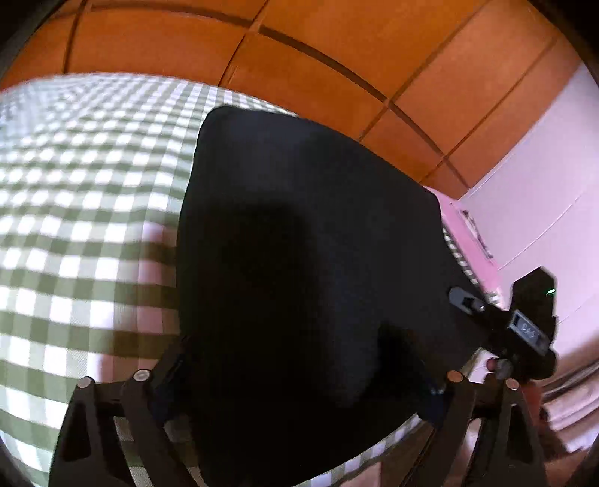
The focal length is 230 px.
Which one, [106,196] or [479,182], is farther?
[479,182]

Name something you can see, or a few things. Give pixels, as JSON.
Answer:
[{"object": "pale wall", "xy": [543, 187]}, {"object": "green-and-white checked bed cover", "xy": [75, 225]}]

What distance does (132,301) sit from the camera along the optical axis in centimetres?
10.2

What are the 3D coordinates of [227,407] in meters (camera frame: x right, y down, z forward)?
(-0.032, 0.068, 0.084)

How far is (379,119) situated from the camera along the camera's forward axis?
1.666 feet

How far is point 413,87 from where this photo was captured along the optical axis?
1.377 ft

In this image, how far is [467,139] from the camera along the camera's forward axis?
59.1 cm

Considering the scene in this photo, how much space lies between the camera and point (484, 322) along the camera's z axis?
160mm

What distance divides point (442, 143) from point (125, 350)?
894mm

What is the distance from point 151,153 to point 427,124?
2.344 ft

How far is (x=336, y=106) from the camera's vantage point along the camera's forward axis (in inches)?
18.06

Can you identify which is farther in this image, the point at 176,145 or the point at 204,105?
the point at 204,105

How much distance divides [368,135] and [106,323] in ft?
2.19

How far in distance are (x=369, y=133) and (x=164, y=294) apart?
2.054ft

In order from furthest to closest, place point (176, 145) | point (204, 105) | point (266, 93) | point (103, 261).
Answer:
point (266, 93) > point (204, 105) > point (176, 145) > point (103, 261)

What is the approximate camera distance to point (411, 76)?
1.281ft

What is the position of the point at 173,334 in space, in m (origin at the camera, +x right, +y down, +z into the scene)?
(-0.068, 0.042, 0.106)

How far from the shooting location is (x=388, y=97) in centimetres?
45.0
